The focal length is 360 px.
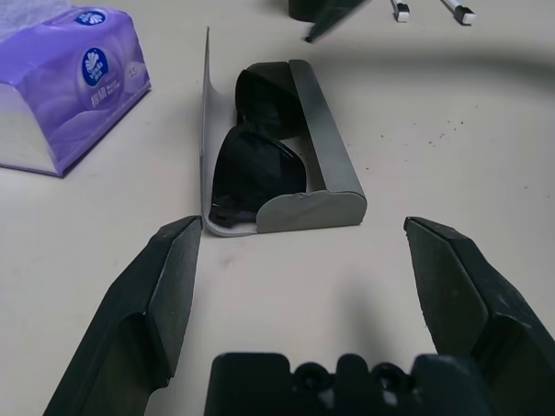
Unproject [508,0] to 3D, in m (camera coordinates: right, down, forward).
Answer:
(0.296, -0.266, 0.454)

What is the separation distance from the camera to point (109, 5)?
1.552 feet

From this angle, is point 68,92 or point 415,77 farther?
point 415,77

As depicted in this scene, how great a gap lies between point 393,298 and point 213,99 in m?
0.210

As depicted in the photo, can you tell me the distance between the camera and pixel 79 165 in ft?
0.768

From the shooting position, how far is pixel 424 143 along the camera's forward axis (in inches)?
9.55

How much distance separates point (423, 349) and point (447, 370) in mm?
96

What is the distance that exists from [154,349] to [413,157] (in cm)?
20.1

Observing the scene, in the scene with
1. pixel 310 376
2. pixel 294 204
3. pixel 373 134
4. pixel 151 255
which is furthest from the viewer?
pixel 373 134

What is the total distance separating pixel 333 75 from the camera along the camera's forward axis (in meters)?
0.316

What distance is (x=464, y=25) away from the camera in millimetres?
399

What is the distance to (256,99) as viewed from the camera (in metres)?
0.252

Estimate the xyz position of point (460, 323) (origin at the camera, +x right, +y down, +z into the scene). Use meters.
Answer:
(0.044, 0.028, 0.085)

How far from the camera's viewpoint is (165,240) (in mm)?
101

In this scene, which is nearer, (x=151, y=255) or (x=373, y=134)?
(x=151, y=255)

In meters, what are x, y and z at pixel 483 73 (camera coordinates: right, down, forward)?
(0.182, -0.118, 0.313)

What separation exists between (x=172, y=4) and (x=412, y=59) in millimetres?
323

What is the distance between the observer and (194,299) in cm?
16.4

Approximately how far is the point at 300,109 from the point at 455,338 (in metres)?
0.178

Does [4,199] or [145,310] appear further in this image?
[4,199]

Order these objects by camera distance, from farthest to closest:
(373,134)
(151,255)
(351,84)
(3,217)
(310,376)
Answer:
(351,84) → (373,134) → (3,217) → (151,255) → (310,376)

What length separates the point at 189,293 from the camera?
109mm

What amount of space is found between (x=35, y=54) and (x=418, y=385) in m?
0.248
